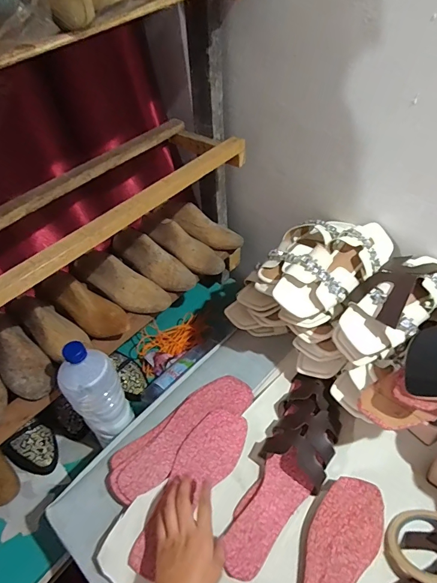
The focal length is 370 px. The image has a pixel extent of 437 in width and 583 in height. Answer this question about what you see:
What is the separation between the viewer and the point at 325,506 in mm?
521

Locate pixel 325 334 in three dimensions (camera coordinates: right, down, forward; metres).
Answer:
(0.180, 0.072, 0.617)

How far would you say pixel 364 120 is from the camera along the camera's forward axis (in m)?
0.607

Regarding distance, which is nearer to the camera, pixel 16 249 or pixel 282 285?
pixel 282 285

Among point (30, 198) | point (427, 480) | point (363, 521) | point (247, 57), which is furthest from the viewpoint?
point (247, 57)

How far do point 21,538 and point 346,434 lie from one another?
1.974 ft

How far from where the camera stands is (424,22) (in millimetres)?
480

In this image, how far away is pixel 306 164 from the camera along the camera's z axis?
28.96 inches

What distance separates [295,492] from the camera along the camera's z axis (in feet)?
1.783

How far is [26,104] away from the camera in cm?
65.8

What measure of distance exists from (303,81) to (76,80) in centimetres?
40.7

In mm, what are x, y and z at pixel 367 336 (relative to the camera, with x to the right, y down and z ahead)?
(220, 67, 542)

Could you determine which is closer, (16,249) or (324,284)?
(324,284)

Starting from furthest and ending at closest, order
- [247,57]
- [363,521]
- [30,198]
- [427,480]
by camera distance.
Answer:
[247,57] > [30,198] > [427,480] > [363,521]

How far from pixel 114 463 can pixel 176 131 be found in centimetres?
64.7

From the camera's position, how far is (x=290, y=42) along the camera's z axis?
635 mm

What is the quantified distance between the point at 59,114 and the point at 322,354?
656 millimetres

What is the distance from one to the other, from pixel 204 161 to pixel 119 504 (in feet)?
1.887

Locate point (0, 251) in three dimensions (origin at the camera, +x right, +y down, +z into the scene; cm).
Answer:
(-43.6, -8.1, 74.4)

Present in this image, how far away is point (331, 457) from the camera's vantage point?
56.8 cm

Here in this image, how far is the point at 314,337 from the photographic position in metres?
0.620

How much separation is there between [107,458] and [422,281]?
0.586 m
